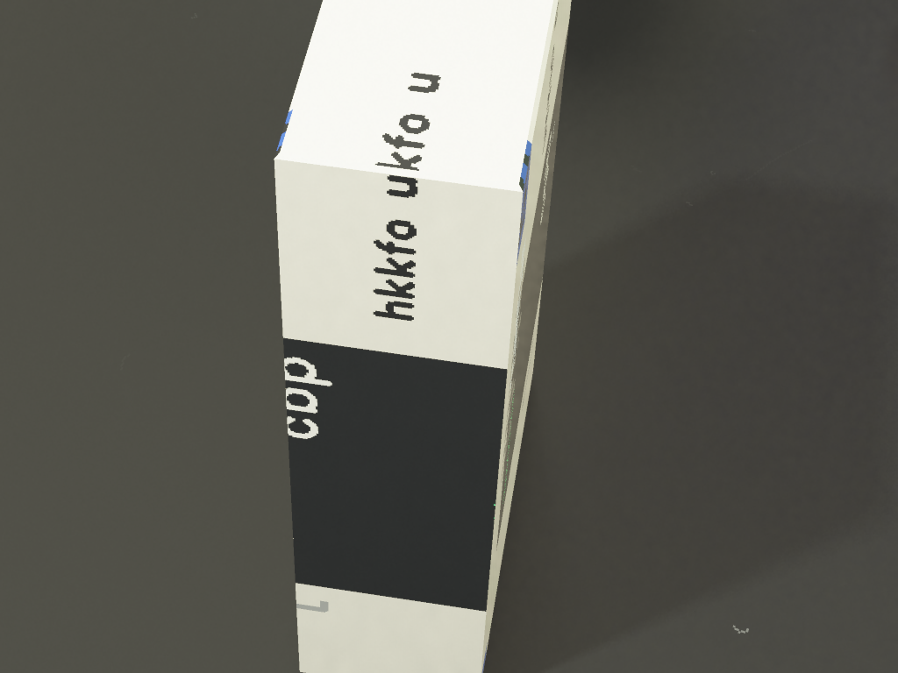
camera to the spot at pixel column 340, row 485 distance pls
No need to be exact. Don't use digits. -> fifteen inches
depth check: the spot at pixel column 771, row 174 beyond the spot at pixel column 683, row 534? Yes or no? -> yes
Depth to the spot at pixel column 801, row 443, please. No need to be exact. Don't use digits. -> nineteen inches
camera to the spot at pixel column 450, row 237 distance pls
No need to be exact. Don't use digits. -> thirteen inches
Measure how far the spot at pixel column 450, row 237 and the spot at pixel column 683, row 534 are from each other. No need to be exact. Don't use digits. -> six inches
